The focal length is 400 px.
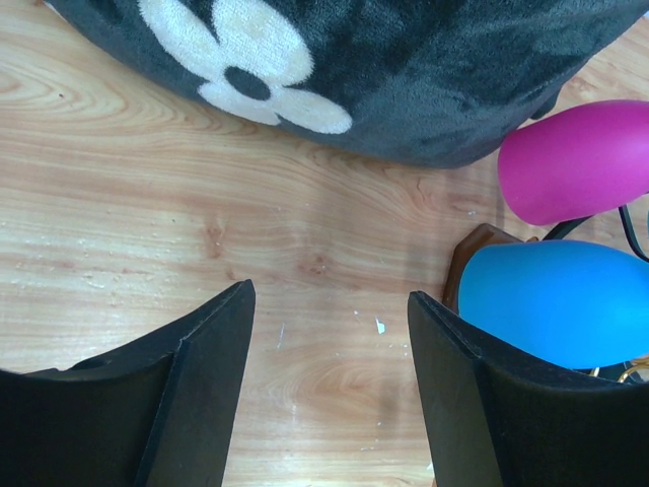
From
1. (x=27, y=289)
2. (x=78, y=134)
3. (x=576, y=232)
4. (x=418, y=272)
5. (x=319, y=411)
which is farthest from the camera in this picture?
(x=576, y=232)

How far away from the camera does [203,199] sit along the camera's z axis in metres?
0.32

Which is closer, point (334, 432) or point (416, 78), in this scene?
point (416, 78)

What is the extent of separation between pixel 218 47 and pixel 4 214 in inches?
7.75

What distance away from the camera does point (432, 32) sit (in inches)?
6.67

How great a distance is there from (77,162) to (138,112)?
59 mm

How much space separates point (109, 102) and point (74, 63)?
0.04m

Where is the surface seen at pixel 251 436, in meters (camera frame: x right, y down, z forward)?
(-0.063, 0.152, 0.315)

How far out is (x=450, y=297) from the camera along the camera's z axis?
1.267 ft

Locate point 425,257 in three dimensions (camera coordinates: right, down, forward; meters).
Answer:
(0.094, 0.010, 0.393)

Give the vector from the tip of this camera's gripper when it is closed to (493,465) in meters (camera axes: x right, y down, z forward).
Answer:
(0.030, 0.021, -0.078)

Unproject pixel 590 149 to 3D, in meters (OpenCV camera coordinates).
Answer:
(0.167, -0.062, 0.251)

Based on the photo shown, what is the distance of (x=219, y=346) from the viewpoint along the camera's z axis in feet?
0.35

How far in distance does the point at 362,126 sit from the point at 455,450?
0.19 metres

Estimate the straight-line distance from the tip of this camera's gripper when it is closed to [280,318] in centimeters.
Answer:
19.2

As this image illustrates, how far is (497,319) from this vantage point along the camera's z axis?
0.24 metres

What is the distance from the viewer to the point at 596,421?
0.155 ft

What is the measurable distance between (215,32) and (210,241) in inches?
6.56

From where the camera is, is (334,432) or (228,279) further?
(334,432)

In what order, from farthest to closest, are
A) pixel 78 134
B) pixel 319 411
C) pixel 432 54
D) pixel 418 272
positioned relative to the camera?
pixel 418 272, pixel 319 411, pixel 78 134, pixel 432 54

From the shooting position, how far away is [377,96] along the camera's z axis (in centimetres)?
20.9

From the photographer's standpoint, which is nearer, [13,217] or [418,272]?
[13,217]

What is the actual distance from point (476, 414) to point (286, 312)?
0.27 m

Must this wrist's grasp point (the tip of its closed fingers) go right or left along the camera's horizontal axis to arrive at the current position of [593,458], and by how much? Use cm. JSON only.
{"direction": "right", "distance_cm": 3.4}

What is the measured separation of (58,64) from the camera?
0.29 metres

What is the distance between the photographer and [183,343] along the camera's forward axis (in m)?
0.09

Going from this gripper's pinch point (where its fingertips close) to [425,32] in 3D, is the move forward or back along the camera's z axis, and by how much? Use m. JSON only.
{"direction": "forward", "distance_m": 0.020}
